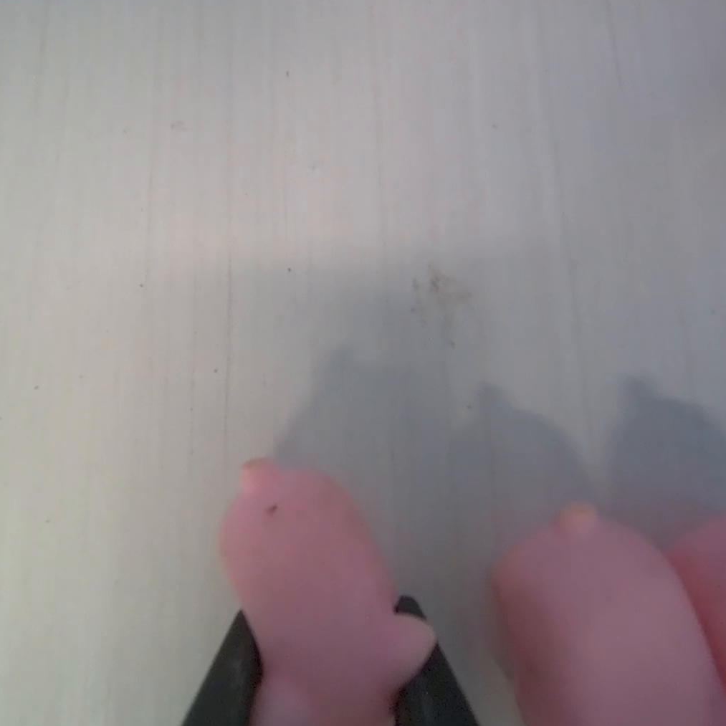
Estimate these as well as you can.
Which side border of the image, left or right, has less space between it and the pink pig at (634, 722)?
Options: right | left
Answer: right
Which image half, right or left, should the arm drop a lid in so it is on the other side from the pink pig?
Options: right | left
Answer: left
